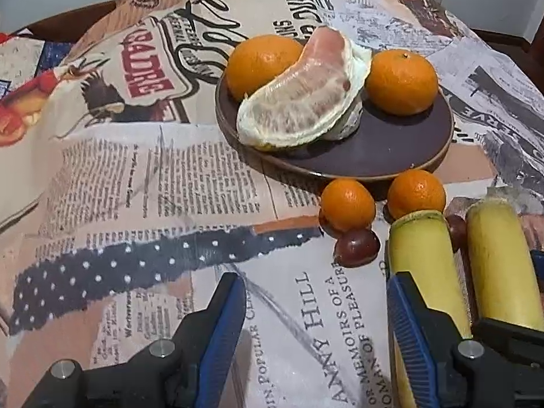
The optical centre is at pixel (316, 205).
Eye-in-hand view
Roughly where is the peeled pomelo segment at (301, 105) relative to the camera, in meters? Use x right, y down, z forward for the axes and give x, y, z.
(-0.013, -0.056, 0.225)
